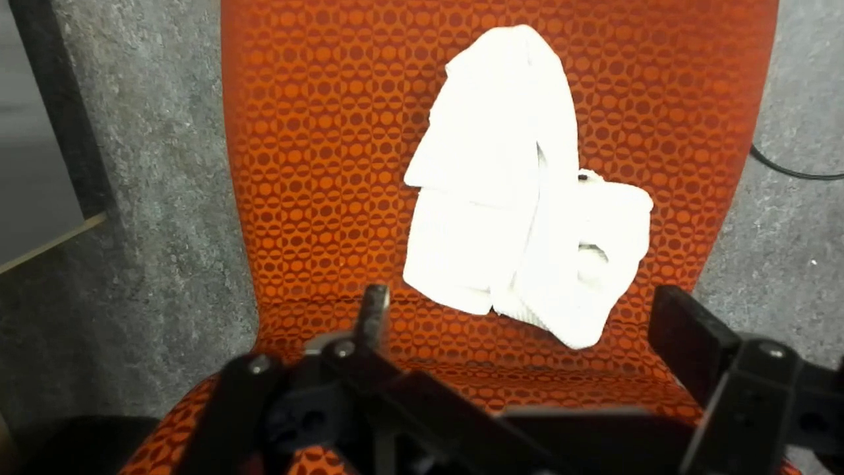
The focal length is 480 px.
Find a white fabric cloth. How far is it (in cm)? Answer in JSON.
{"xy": [529, 238], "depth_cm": 44.7}
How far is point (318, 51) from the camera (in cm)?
43.7
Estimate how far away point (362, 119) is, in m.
0.466
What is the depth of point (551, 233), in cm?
43.0
